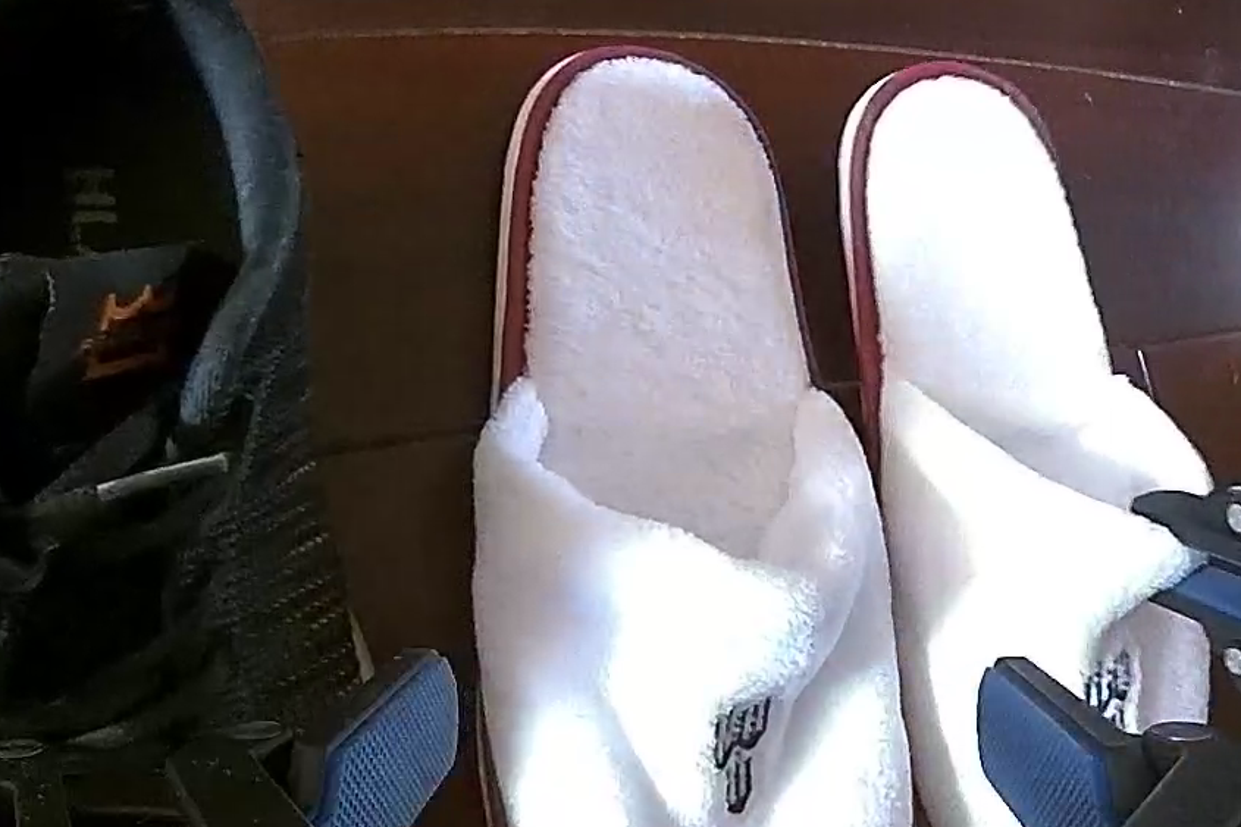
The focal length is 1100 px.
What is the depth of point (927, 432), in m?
0.31
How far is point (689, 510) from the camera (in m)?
0.28
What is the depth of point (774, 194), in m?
0.31
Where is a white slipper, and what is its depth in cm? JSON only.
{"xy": [698, 788], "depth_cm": 24.1}
